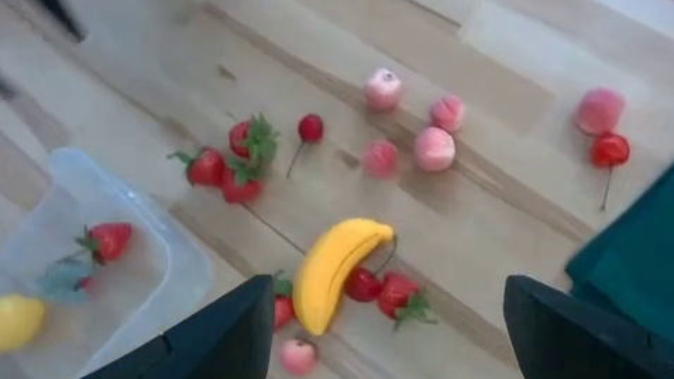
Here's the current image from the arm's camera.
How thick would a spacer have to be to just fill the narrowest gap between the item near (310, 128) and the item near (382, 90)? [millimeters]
40
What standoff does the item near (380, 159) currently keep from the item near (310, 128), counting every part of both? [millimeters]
38
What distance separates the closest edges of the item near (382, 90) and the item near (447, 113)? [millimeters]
28
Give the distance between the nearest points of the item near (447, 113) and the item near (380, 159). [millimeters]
34
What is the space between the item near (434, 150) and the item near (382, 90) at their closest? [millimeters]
37
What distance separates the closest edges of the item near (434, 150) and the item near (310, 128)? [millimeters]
76
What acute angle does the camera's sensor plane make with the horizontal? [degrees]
20
